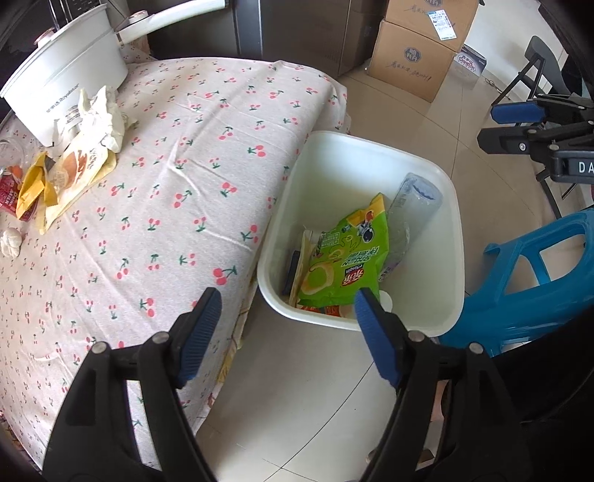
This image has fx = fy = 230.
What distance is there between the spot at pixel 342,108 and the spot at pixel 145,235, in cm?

Roughly 26.8 cm

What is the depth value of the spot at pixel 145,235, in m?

Roughly 0.156 m

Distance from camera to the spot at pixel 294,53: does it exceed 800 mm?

No

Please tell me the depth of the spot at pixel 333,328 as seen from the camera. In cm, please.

Roughly 41.5 cm

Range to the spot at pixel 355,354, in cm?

Roughly 39.5 cm

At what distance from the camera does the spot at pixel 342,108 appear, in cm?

Roughly 26.0 cm

